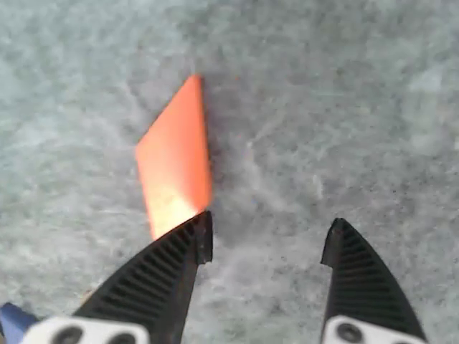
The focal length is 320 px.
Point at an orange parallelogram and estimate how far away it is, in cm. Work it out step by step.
Position in the image: (176, 161)
Edge pixels: (137, 161), (208, 153)
Apparent span = √((208 − 137)² + (161 − 153)²) = 71 px
Physical span ≈ 2.9 cm
Depth = focal length × physical span / apparent span = 320 × 2.9 / 71 = 13.1 cm
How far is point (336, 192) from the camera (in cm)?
12.6
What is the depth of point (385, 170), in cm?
12.1
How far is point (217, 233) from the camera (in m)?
0.14
